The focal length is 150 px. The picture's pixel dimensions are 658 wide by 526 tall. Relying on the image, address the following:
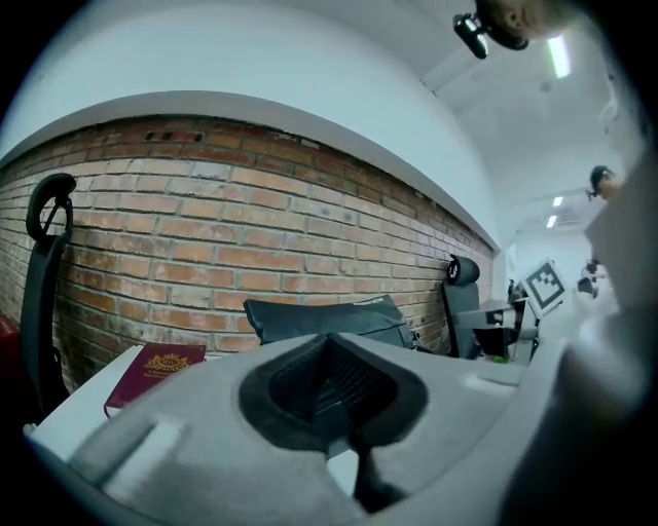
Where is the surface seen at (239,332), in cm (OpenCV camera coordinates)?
(-24.4, 19.3, 36.6)

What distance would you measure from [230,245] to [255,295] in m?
0.150

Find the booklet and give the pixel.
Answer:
[154,371]

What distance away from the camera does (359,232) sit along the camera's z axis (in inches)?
21.49

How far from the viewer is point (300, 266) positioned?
449 millimetres

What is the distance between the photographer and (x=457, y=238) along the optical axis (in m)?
0.929

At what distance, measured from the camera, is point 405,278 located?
64.6 cm

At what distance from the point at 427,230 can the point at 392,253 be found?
1.058 ft

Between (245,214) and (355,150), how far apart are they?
418mm

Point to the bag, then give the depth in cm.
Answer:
[327,317], 22.3 cm

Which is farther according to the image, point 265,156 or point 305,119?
point 265,156

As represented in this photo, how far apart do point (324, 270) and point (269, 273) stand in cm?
16.4

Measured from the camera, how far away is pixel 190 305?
0.316 meters

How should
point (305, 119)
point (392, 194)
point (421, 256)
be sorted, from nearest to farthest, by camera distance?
point (305, 119)
point (392, 194)
point (421, 256)

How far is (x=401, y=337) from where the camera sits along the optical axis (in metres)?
0.264

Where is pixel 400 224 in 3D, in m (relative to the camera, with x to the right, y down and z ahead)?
(0.318, -0.165, 0.645)

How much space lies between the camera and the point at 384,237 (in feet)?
1.958

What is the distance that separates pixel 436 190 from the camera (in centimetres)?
61.9

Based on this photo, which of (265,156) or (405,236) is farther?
(405,236)
